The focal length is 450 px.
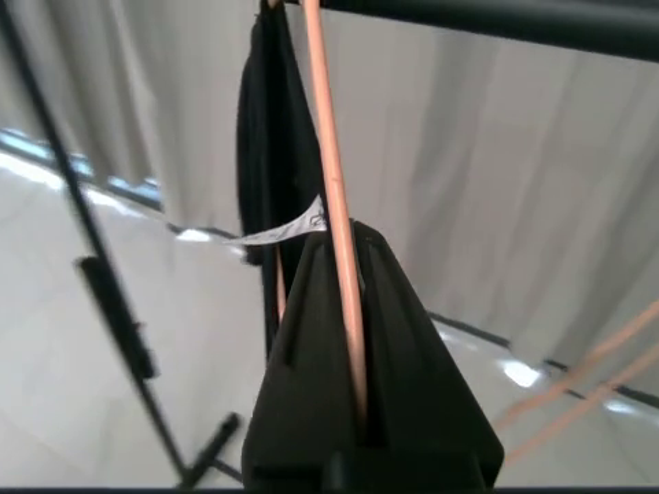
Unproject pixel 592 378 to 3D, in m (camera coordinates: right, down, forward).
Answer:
(0.700, 0.350, 1.217)

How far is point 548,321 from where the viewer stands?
4.030 ft

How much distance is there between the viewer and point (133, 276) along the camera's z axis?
1.551 meters

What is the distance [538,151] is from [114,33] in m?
1.270

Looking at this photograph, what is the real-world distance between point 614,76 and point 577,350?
714mm

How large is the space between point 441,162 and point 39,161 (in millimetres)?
1842

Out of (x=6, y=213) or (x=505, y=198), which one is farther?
(x=6, y=213)

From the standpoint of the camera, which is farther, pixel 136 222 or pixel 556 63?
pixel 136 222

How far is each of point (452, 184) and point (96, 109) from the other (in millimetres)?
1297

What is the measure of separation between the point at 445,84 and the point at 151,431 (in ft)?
3.696

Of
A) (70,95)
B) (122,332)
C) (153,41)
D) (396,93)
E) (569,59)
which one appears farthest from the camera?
(70,95)

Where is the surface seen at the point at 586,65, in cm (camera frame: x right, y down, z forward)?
(50.2, -35.6, 88.9)

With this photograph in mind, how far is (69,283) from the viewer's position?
59.18 inches

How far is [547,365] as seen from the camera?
4.326 feet

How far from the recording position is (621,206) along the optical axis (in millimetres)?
1014

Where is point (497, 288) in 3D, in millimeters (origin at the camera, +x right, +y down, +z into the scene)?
(485, 121, 1316)

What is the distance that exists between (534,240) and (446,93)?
45.2cm

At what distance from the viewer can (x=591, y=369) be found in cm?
125.3

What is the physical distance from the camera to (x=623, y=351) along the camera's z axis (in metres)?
1.150

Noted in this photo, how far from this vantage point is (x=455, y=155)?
1128 millimetres

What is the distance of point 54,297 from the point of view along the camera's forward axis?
57.10 inches

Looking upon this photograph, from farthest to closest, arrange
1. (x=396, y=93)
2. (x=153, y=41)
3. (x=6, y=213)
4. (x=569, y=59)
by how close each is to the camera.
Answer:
(x=6, y=213), (x=153, y=41), (x=396, y=93), (x=569, y=59)

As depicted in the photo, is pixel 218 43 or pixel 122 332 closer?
pixel 122 332
